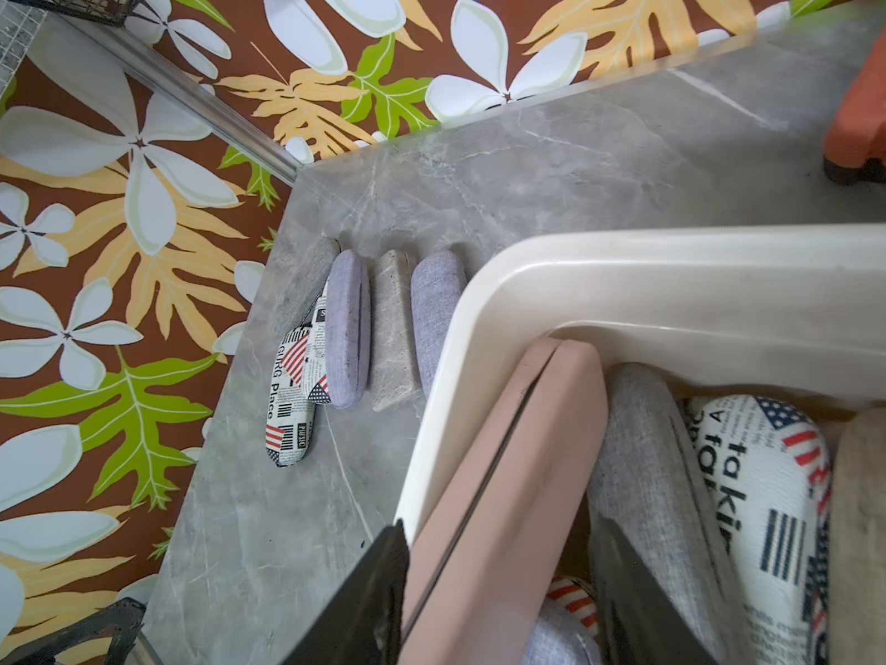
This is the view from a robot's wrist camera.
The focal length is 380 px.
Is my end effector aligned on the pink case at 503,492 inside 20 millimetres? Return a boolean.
false
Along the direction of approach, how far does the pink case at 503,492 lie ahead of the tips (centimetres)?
4.4
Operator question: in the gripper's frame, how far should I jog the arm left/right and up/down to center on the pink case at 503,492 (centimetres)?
0.6 right and 3.1 down
